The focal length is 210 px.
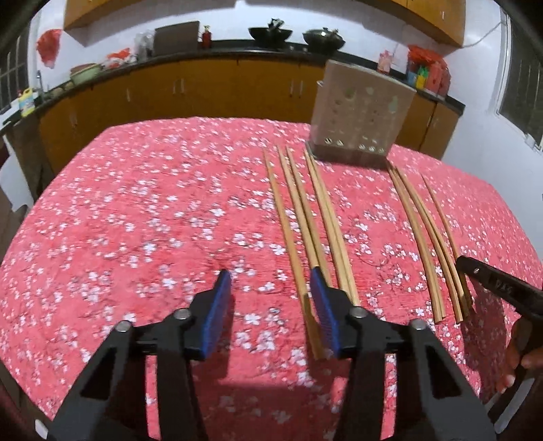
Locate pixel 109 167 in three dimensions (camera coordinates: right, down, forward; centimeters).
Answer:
(-24.5, -8.0, 24.0)

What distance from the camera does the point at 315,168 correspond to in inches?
10.51

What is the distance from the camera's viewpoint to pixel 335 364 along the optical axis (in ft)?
0.371

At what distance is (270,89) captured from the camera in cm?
114.4

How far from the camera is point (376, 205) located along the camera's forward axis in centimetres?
23.3

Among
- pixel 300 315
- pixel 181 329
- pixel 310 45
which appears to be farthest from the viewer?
pixel 310 45

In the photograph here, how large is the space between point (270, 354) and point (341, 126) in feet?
0.889

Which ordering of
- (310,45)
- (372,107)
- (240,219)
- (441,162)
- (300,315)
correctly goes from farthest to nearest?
(310,45)
(441,162)
(372,107)
(240,219)
(300,315)

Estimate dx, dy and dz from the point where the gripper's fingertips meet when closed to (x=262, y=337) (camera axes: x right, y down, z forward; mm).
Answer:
(-5, 43, -6)

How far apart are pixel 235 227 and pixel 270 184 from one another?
0.248ft

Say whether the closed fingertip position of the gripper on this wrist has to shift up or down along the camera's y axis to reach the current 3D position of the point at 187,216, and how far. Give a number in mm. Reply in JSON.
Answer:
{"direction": "up", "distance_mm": 38}

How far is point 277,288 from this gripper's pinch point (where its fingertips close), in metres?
0.028

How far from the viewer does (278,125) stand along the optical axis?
36.3 centimetres

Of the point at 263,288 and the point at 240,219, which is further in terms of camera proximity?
the point at 240,219

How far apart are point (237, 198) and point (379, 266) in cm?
15.7

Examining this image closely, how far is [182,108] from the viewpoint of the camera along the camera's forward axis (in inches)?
46.41

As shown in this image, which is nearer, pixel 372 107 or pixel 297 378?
pixel 297 378

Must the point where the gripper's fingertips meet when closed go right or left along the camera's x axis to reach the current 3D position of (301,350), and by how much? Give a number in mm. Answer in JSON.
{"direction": "right", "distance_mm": 21}

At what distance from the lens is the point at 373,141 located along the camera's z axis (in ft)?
0.884

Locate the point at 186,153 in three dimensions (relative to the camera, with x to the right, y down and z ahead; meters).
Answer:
(-0.120, -0.096, 0.272)

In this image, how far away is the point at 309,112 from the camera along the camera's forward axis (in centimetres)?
127.2

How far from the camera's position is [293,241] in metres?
0.183

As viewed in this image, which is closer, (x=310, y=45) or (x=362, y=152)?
(x=362, y=152)

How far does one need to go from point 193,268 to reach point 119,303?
0.070 meters

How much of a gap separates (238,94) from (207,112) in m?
0.240

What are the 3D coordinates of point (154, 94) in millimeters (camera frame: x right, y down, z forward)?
(-788, -850, 1064)

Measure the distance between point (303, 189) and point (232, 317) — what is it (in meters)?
0.156
